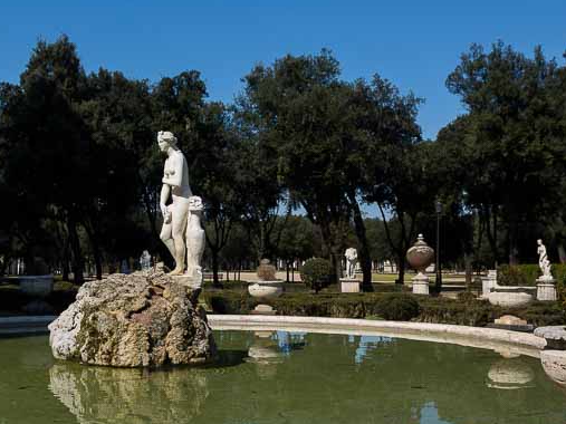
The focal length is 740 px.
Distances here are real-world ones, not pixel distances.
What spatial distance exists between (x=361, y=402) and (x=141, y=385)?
2.89m

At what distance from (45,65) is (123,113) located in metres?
4.70

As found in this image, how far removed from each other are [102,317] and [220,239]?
49417mm

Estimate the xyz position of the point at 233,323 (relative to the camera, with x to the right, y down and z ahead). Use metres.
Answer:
(-1.25, 2.83, 18.85)

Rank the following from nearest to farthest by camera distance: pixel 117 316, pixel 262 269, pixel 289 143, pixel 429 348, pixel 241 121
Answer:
1. pixel 117 316
2. pixel 429 348
3. pixel 262 269
4. pixel 289 143
5. pixel 241 121

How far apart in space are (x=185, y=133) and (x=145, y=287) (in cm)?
3010

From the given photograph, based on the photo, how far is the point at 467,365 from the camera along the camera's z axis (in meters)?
12.6

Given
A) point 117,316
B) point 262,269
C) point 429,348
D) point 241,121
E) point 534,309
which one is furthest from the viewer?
point 241,121

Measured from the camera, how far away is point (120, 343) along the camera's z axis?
10865 millimetres

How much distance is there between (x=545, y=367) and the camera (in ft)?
17.3

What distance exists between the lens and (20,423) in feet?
23.6

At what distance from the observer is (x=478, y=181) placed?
148 feet

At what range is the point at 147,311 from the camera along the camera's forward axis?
11102 mm

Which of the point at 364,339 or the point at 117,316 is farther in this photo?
the point at 364,339

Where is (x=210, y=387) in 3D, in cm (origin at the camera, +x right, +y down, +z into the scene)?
(-95, 231, 962)

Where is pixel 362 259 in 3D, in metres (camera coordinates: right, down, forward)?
(4.54, 2.82, 44.59)

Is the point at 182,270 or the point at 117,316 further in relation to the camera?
the point at 182,270

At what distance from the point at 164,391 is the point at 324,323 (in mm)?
9800

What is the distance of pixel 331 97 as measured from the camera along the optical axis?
38.9 metres

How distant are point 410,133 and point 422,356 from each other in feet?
102

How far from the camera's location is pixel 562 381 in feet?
16.9

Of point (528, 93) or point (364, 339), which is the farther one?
point (528, 93)

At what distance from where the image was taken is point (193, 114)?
4159cm
